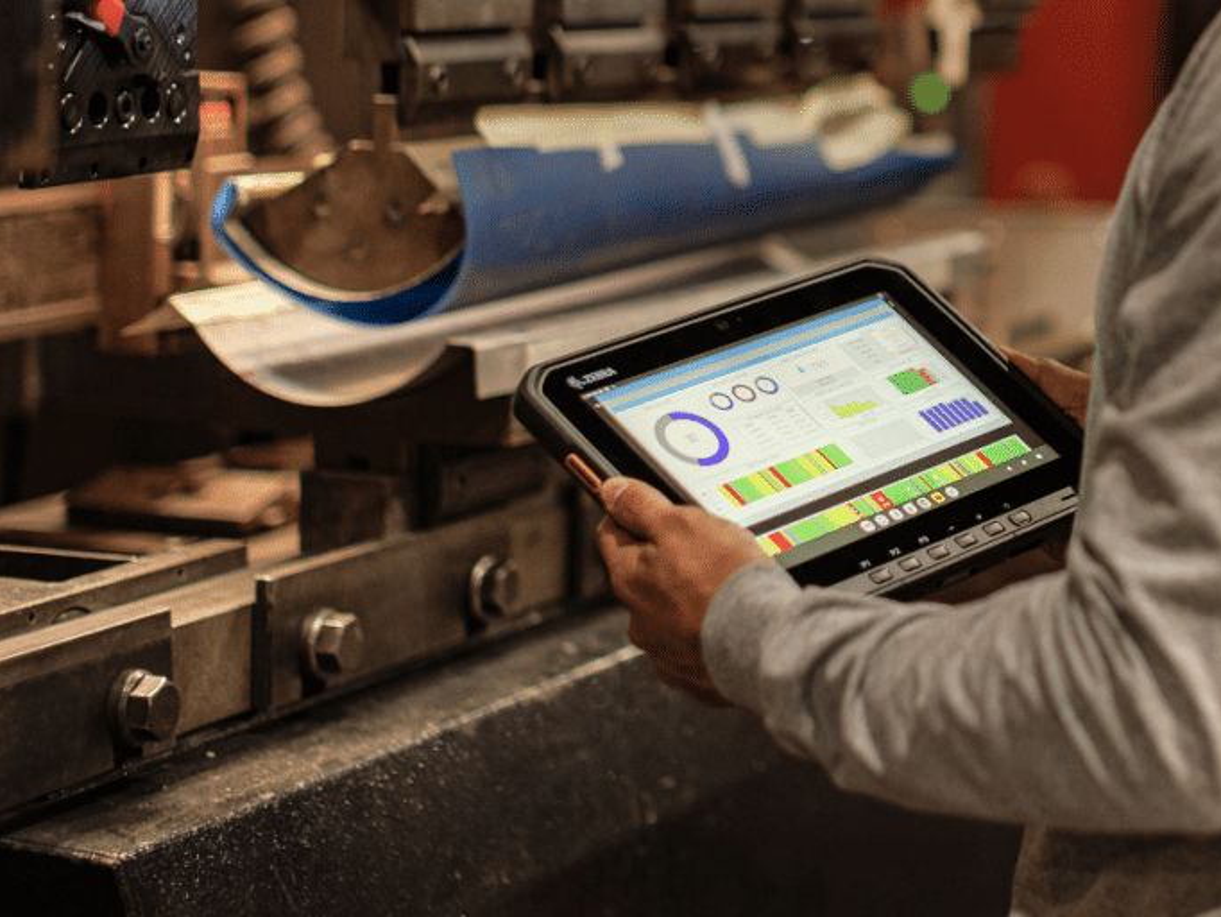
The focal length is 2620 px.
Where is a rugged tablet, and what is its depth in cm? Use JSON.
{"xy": [828, 432], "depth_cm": 155.1}
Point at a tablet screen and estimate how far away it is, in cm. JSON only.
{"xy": [822, 428], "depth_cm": 155.1}
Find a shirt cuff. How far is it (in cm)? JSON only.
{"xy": [743, 629], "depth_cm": 134.4}
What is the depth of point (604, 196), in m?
2.092
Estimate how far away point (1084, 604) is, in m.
1.243
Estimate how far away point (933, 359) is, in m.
1.629
